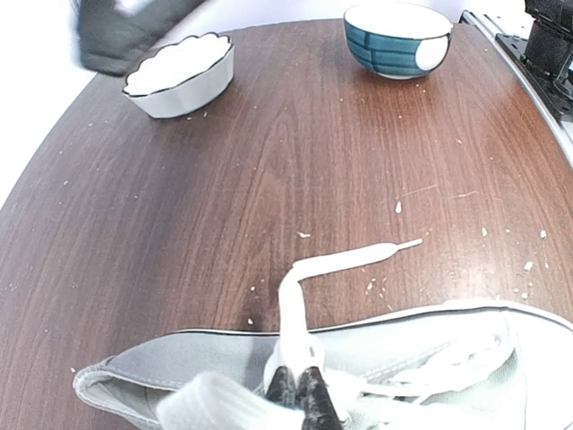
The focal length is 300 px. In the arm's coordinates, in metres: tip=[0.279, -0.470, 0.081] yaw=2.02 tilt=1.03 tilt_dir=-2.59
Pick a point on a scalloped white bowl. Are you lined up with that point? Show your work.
Scalloped white bowl: pixel (179, 72)
Where the gripper would land, going straight down: (317, 389)
Offset right in the picture ≈ -0.158 m
Offset up in the picture ≈ 0.335 m
Picture right, in the arm's axes = (cos(yaw), sin(yaw)) = (cos(2.02), sin(2.02)) = (-0.434, 0.901)
Picture up, in the arm's axes = (-sin(yaw), cos(yaw)) = (-0.901, -0.434)
Move = offset right · picture right + offset up · picture up = -0.158 · (-0.434, 0.901) + 0.335 · (-0.901, -0.434) = (-0.233, -0.288) m
Target = tip + move = (0.279, -0.470) + (-0.233, -0.288) = (0.046, -0.758) m
Length of the move = √((-0.233)² + (-0.288)²) = 0.370 m
Lined up (within 0.02 m)? 0.370 ≥ 0.02, so no
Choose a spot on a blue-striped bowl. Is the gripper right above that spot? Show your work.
Blue-striped bowl: pixel (398, 36)
Where the gripper would land, going straight down: (317, 389)
Offset right in the picture ≈ 0.090 m
Offset up in the picture ≈ 0.254 m
Picture right, in the arm's axes = (cos(yaw), sin(yaw)) = (cos(2.02), sin(2.02)) = (-0.434, 0.901)
Picture up, in the arm's axes = (-sin(yaw), cos(yaw)) = (-0.901, -0.434)
Move = offset right · picture right + offset up · picture up = 0.090 · (-0.434, 0.901) + 0.254 · (-0.901, -0.434) = (-0.268, -0.029) m
Target = tip + move = (0.279, -0.470) + (-0.268, -0.029) = (0.011, -0.499) m
Length of the move = √((-0.268)² + (-0.029)²) = 0.270 m
Lined up (within 0.02 m)? 0.270 ≥ 0.02, so no
